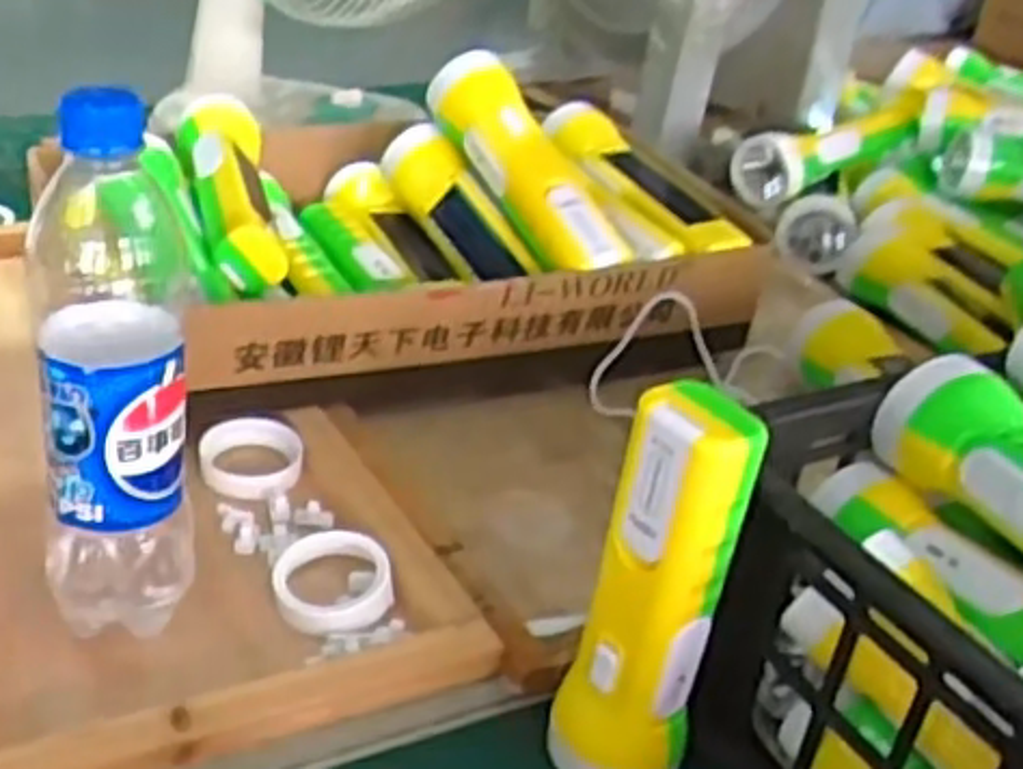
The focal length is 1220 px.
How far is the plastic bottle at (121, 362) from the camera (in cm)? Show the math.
Edges: (101, 85), (138, 638)
Real size ≈ 22.0 cm
Size in the image = √((138 − 101)² + (638 − 85)²) = 554 px
Distance = focal length × real size ÷ size in the image = 1220 × 22.0 ÷ 554 = 48.4 cm
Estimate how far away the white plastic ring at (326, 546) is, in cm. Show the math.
Edges: (271, 582), (393, 582)
Real size ≈ 5.5 cm
Size in the image = 393 − 271 = 122 px
Distance = focal length × real size ÷ size in the image = 1220 × 5.5 ÷ 122 = 55.0 cm
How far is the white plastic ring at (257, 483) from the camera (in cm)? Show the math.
Edges: (198, 458), (304, 458)
Real size ≈ 5.5 cm
Size in the image = 304 − 198 = 106 px
Distance = focal length × real size ÷ size in the image = 1220 × 5.5 ÷ 106 = 63.3 cm
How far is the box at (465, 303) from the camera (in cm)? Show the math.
Edges: (209, 323), (764, 251)
Real size ≈ 35.3 cm
Size in the image = √((764 − 209)² + (323 − 251)²) = 560 px
Distance = focal length × real size ÷ size in the image = 1220 × 35.3 ÷ 560 = 76.9 cm
